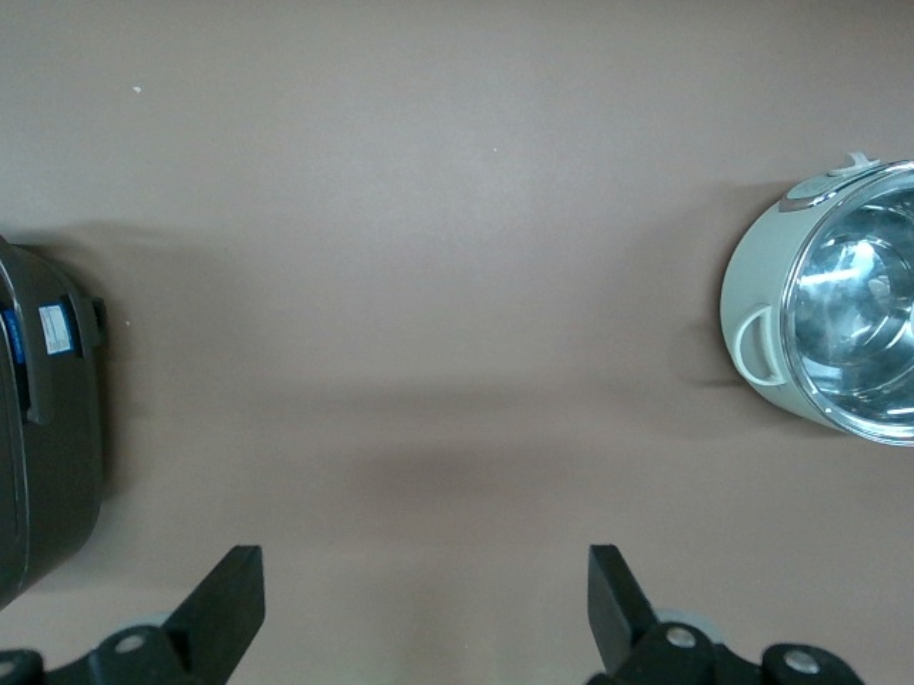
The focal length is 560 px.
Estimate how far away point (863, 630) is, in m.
0.650
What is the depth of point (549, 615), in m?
0.651
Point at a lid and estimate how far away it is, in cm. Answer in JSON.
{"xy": [849, 298], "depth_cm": 54.8}
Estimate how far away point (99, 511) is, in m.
0.592
